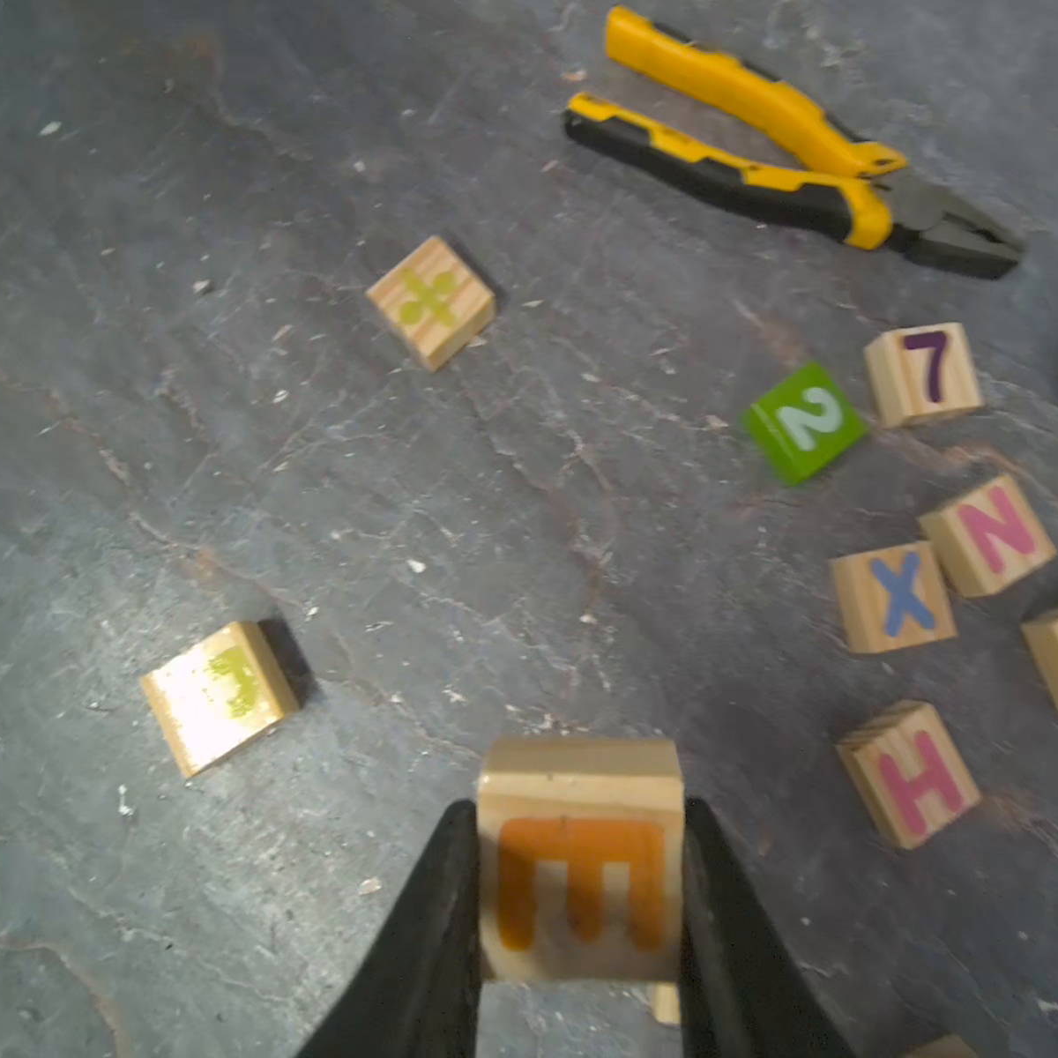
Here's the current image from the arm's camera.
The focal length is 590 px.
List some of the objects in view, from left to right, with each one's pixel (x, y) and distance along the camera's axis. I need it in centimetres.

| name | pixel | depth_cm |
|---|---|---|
| green number block | [804, 422] | 20.2 |
| yellow black pliers | [856, 191] | 22.0 |

